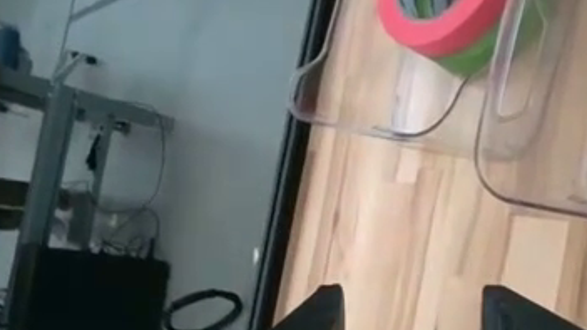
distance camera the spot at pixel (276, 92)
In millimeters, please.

Around 2438 millimeters.

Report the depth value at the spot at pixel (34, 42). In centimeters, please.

Around 483.5 centimeters.

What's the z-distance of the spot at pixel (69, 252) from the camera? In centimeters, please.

Around 258.9 centimeters.

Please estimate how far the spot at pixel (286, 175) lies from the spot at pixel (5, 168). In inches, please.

Around 115.4 inches.

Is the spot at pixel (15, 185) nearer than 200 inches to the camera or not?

Yes.

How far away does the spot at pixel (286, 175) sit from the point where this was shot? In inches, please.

Around 23.0 inches.

